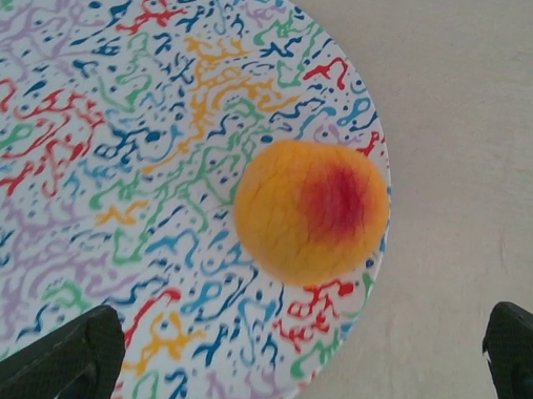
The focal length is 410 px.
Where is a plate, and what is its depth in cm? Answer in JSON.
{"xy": [130, 78], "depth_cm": 21.5}
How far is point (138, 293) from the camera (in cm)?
18.5
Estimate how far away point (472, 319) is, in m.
0.21
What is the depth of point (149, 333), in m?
0.18
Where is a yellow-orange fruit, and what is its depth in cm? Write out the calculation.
Location: (310, 198)
Opposite edges: (234, 213), (388, 213)
Size in pixels = 388 - 234 = 154 px
Actual size ~ 6.0 cm
Distance from the camera = focal length * actual size / size in pixels = 410 * 6.0 / 154 = 16.0 cm
